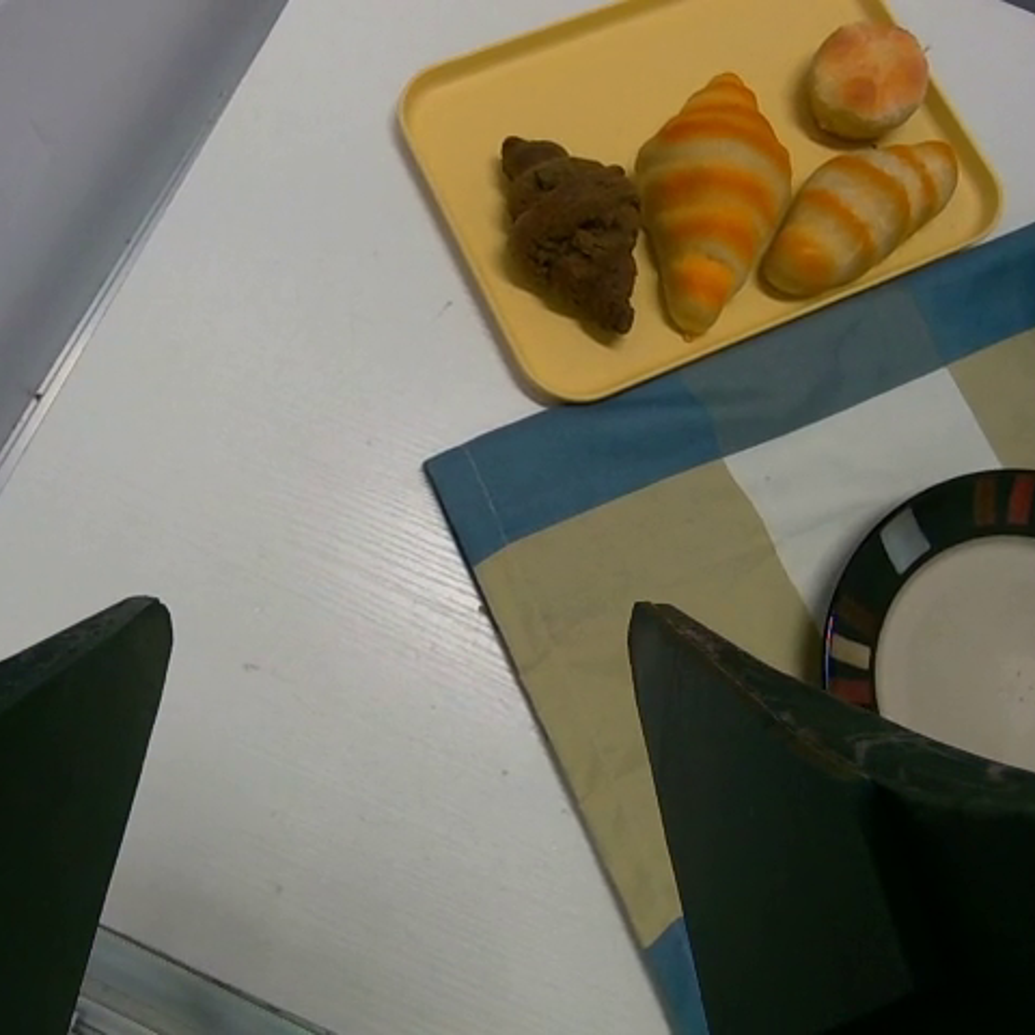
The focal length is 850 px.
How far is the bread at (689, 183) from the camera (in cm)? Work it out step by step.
Real size ≈ 8.7 cm
Edge pixels: (647, 141), (760, 254)
Size in the image = √((760 - 647)² + (254 - 141)²) = 160 px
Depth = focal length × real size / size in the image = 850 × 8.7 / 160 = 46.2 cm
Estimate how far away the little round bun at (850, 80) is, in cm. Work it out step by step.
Real size ≈ 6.6 cm
Edge pixels: (807, 80), (928, 80)
Size in the image = 928 - 807 = 121 px
Depth = focal length × real size / size in the image = 850 × 6.6 / 121 = 46.4 cm
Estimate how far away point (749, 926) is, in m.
0.095
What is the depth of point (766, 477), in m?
0.450
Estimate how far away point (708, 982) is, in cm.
11.1
